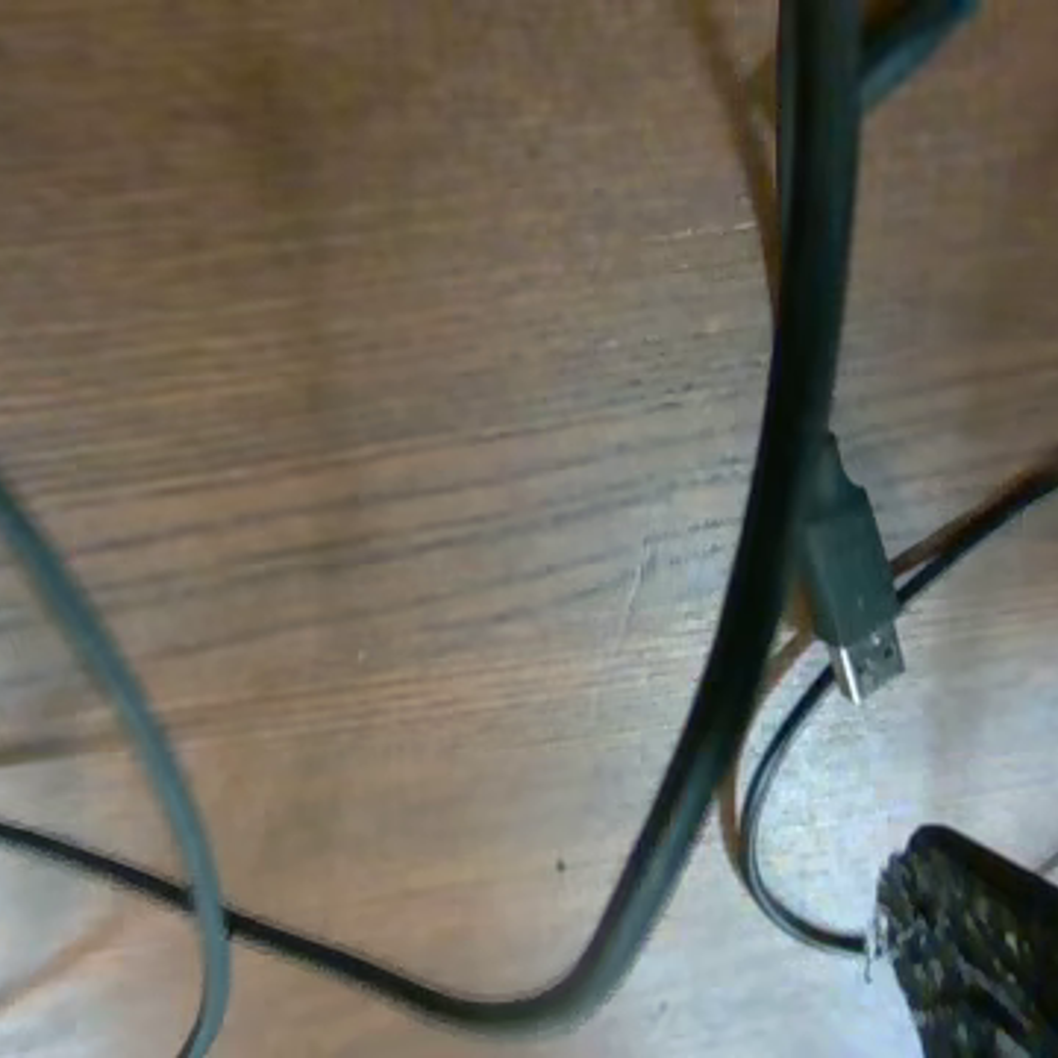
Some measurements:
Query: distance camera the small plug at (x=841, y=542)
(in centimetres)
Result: ~16.6 centimetres
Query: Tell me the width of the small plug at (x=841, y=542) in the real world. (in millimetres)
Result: ~15 millimetres
